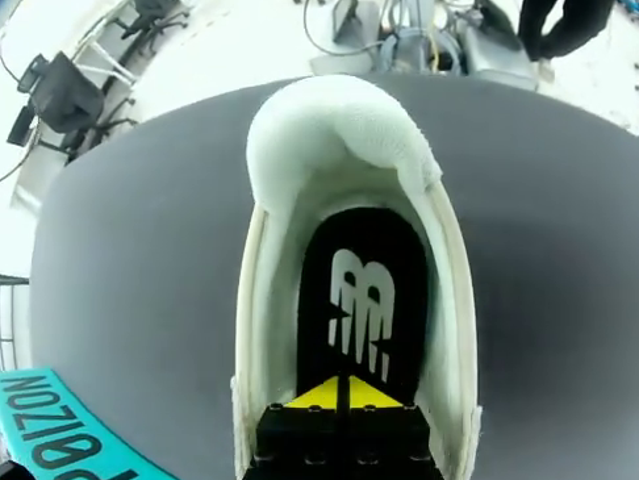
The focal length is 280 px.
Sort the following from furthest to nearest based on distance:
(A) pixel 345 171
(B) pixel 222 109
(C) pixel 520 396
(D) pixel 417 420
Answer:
(B) pixel 222 109, (C) pixel 520 396, (A) pixel 345 171, (D) pixel 417 420

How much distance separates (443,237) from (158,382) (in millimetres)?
249

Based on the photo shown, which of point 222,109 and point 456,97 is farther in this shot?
point 222,109

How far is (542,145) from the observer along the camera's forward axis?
5.69 inches

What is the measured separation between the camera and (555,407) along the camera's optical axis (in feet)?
0.342

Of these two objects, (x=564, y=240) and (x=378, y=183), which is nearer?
(x=378, y=183)

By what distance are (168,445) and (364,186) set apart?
0.273 m

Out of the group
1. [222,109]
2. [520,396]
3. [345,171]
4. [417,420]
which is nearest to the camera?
[417,420]

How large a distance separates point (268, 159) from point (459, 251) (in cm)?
5.8

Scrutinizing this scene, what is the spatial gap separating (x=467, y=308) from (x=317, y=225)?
7.1 cm

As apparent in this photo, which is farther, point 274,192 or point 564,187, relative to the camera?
point 564,187

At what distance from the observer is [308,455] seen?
0.204ft

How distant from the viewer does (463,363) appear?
0.066 meters

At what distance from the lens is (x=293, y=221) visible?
0.101 meters

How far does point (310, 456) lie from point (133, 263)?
0.247 metres

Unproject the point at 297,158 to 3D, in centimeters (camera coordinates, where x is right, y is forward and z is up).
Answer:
(-0.6, 7.5, 2.3)

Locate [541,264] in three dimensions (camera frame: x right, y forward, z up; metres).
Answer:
(0.135, 0.130, -0.011)

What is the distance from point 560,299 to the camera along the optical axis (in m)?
0.121

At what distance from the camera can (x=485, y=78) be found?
2.167 ft

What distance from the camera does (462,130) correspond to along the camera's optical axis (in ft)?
0.538

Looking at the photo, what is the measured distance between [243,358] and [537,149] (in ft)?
0.717

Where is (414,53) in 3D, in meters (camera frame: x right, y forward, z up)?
(0.321, 0.808, 0.700)

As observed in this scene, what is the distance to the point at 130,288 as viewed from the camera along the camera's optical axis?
0.729 ft
